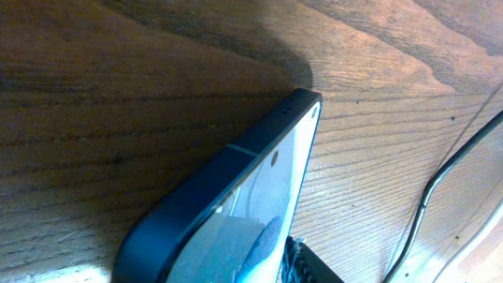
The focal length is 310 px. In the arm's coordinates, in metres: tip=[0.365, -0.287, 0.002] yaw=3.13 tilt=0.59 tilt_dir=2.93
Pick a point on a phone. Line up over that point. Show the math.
Phone: at (201, 253)
Going straight down, the gripper lands at: (226, 258)
Offset right in the picture ≈ -0.016 m
Offset up in the picture ≈ 0.029 m
Picture right, in the arm's axes = (cos(yaw), sin(yaw)) = (cos(3.13), sin(3.13)) = (-1.000, 0.012)
Picture up, in the arm's axes = (-sin(yaw), cos(yaw)) = (-0.012, -1.000)
Move = offset right × picture right + offset up × picture up = -0.016 × (-1.000, 0.012) + 0.029 × (-0.012, -1.000) = (0.016, -0.029) m
New position = tip + move = (0.365, -0.287) + (0.016, -0.029) = (0.381, -0.316) m
Length of the move = √(0.016² + (-0.029)²) = 0.033 m
Already lined up (within 0.02 m)? 0.033 ≥ 0.02, so no
